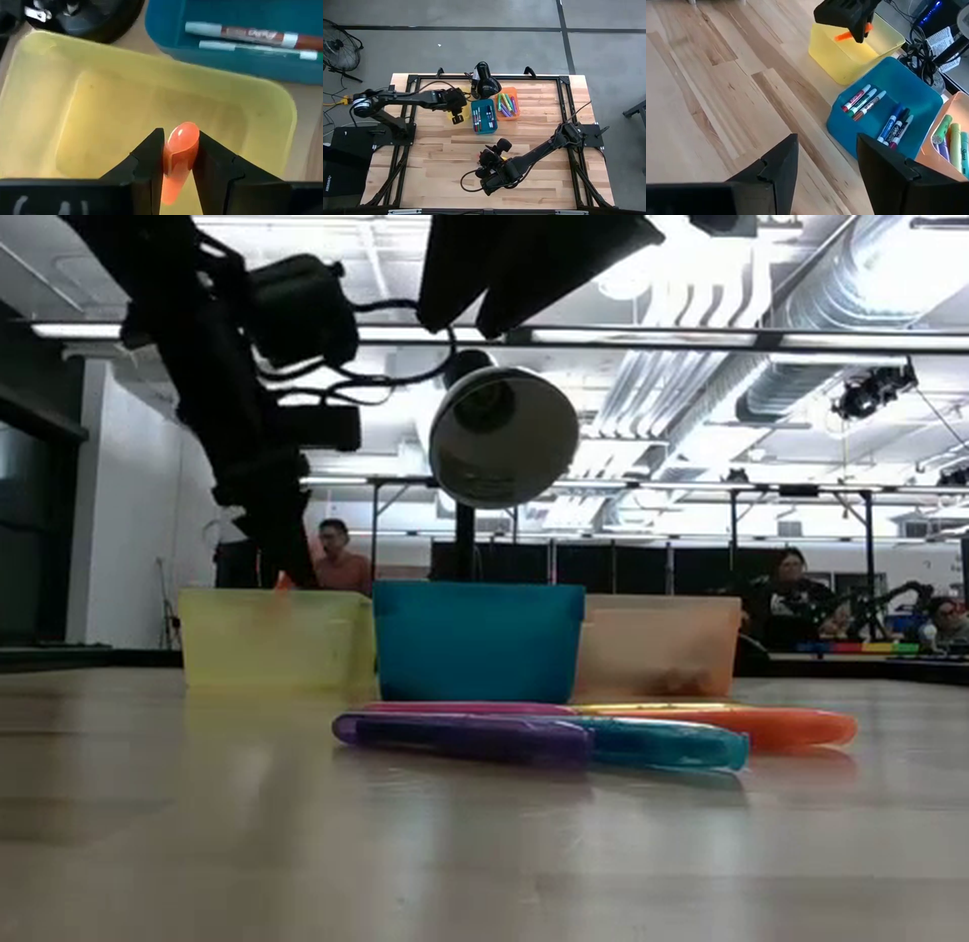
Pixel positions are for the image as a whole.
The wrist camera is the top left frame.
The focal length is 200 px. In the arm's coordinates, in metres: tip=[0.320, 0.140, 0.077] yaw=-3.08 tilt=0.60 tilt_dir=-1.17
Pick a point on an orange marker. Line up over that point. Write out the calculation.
Orange marker: pixel (177, 158)
Going straight down, the gripper lands at: (180, 139)
Error right in the image ~ 0.002 m
Error up in the image ~ -0.009 m
Image right, in the arm's axes = (cos(yaw), sin(yaw)) = (cos(-3.08), sin(-3.08)) = (-0.998, -0.062)
Image up, in the arm's axes = (-sin(yaw), cos(yaw)) = (0.062, -0.998)
Move = error right * image right + error up * image up = 0.002 * (-0.998, -0.062) + (-0.009) * (0.062, -0.998) = (-0.003, 0.009) m
Target = tip + move = (0.320, 0.140) + (-0.003, 0.009) = (0.317, 0.149) m
Distance to move = sqrt((-0.003)**2 + 0.009**2) = 0.009 m
Already lined up (within 0.02 m)? 0.009 < 0.02, so yes
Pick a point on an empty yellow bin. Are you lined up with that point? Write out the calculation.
Empty yellow bin: pixel (36, 115)
Going straight down, the gripper lands at: (180, 139)
Error right in the image ~ -0.136 m
Error up in the image ~ 0.023 m
Image right, in the arm's axes = (cos(yaw), sin(yaw)) = (cos(-3.08), sin(-3.08)) = (-0.998, -0.062)
Image up, in the arm's axes = (-sin(yaw), cos(yaw)) = (0.062, -0.998)
Move = error right * image right + error up * image up = -0.136 * (-0.998, -0.062) + 0.023 * (0.062, -0.998) = (0.137, -0.015) m
Target = tip + move = (0.320, 0.140) + (0.137, -0.015) = (0.457, 0.125) m
Distance to move = sqrt(0.137**2 + (-0.015)**2) = 0.138 m
Lined up (within 0.02 m)? 0.138 >= 0.02, so no
